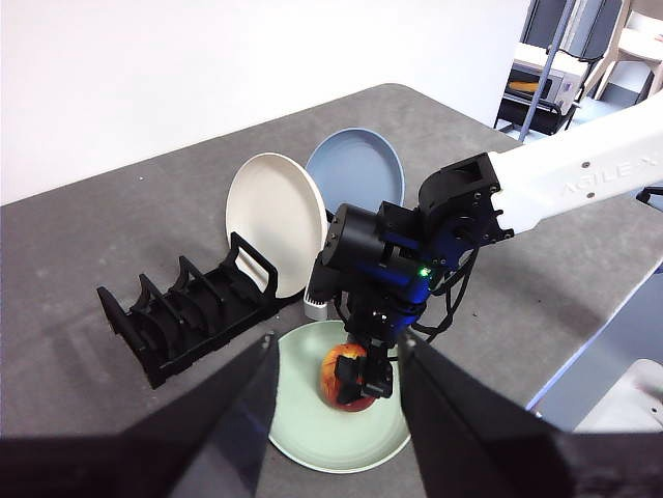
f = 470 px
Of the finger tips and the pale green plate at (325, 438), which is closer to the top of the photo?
the finger tips

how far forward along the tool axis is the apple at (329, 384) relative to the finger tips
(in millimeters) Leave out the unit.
327

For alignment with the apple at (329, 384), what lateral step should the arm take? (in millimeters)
11 left

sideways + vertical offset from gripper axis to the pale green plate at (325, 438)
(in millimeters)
15 left and 314 down

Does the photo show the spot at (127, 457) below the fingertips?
yes

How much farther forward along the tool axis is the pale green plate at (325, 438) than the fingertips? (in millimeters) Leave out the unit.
310

